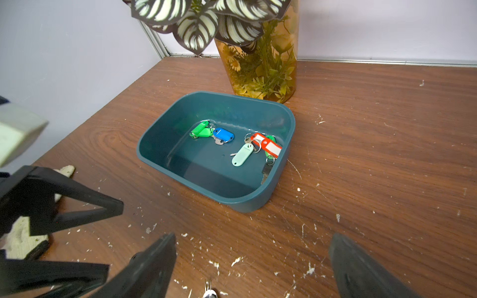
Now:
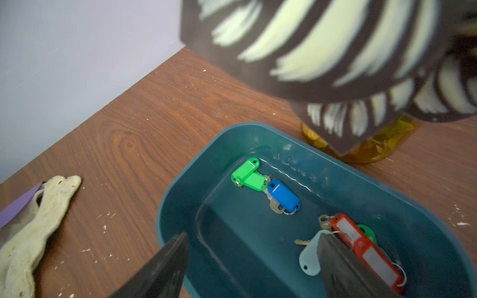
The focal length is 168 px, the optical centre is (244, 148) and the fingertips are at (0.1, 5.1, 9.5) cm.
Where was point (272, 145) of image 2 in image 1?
[215, 107]
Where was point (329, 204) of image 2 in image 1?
[251, 131]
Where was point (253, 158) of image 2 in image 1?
[204, 120]
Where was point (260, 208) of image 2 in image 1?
[209, 145]
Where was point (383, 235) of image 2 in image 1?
[278, 137]
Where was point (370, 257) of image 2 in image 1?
[269, 146]
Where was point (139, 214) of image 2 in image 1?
[125, 173]
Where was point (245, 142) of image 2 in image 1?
[198, 110]
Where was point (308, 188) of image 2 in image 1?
[239, 126]
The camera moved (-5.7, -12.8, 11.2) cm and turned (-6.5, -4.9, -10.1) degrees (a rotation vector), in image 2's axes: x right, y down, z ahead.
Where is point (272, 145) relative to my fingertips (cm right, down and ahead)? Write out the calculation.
In image 1: (215, 107)
Lens distortion: small
Without the rotation = (215, 107) rotated by (6.5, 4.9, 10.1) degrees = (238, 83)
Shift in y = 83 - 145 = -62 px
Pixels from centre = 83 - 148 = -65 px
Depth = (focal length * move down - pixels from centre * move ahead) / shift = (168 * (-12.8) - (-65) * 11.2) / (-62) = (-2150.4 - (-728)) / (-62) = -1422.4 / (-62) = 22.9 cm
Right of the camera = (x - centre x) * depth / focal length = (272 - 244) * 22.9 / 168 = 3.8 cm
Down from the camera = (y - centre y) * depth / focal length = (145 - 148) * 22.9 / 168 = -0.4 cm
From the fingertips = (right, down, depth) - fingertips = (3.8, -0.4, 22.9) - (0.1, 5.1, 9.5) = (3.7, -5.5, 13.4) cm
Would the fingertips close on that exact spot? no
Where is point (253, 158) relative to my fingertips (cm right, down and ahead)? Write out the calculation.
In image 1: (204, 120)
Lens distortion: small
Without the rotation = (204, 120) rotated by (6.5, 4.9, 10.1) degrees = (225, 95)
Shift in y = 95 - 158 = -63 px
Pixels from centre = 95 - 148 = -53 px
Depth = (focal length * move down - pixels from centre * move ahead) / shift = (168 * (-12.8) - (-53) * 11.2) / (-63) = (-2150.4 - (-593.6)) / (-63) = -1556.8 / (-63) = 24.7 cm
Right of the camera = (x - centre x) * depth / focal length = (253 - 244) * 24.7 / 168 = 1.3 cm
Down from the camera = (y - centre y) * depth / focal length = (158 - 148) * 24.7 / 168 = 1.5 cm
From the fingertips = (right, down, depth) - fingertips = (1.3, 1.5, 24.7) - (0.1, 5.1, 9.5) = (1.2, -3.6, 15.2) cm
Would the fingertips close on that exact spot? no
